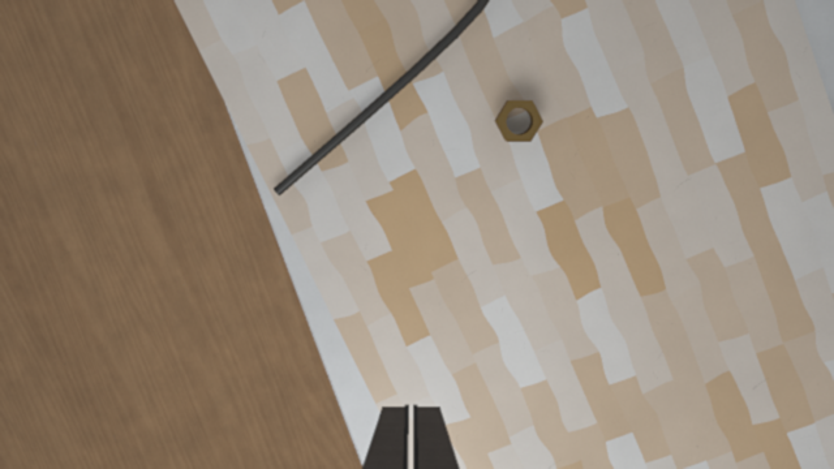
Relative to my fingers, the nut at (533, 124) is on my right.
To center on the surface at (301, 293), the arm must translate left.
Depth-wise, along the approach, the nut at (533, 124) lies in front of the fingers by 288 mm.
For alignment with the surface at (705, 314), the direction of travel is right.
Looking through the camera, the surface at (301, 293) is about 440 mm away.
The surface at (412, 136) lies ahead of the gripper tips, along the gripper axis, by 303 mm.
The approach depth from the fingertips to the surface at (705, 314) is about 277 mm.
